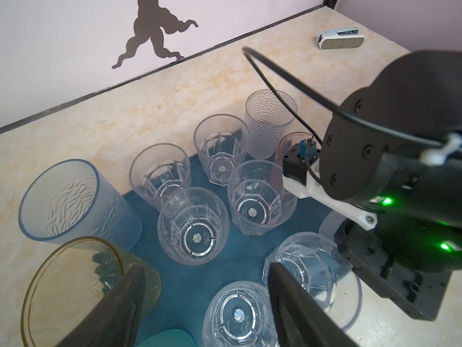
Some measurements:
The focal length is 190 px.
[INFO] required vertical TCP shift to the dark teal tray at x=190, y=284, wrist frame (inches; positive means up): -6.9
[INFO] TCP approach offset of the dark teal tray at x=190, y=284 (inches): 4.4
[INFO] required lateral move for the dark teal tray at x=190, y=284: left
